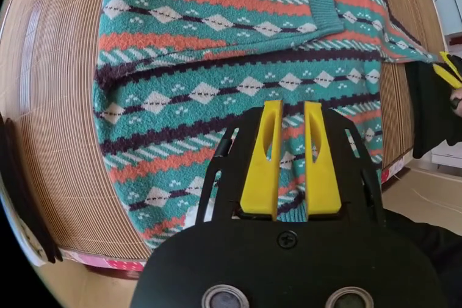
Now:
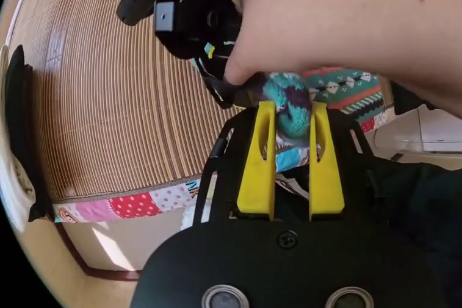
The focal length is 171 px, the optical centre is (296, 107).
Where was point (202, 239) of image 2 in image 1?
on the gripper
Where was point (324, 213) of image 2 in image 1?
on the gripper
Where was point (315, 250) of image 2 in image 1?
on the gripper
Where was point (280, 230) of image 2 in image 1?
on the gripper
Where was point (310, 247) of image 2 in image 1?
on the gripper
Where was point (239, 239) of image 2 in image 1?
on the gripper
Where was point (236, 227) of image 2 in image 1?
on the gripper
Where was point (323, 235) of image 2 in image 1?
on the gripper
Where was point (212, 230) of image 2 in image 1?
on the gripper
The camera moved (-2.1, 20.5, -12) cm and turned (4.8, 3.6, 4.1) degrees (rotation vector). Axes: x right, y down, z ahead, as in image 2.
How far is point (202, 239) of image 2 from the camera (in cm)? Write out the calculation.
Same point in image 1: it moves with the camera, so can't triangulate
Estimated depth ≈ 4.3 cm
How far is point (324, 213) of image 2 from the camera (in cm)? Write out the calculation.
Same point in image 1: it moves with the camera, so can't triangulate
Estimated depth ≈ 6.1 cm
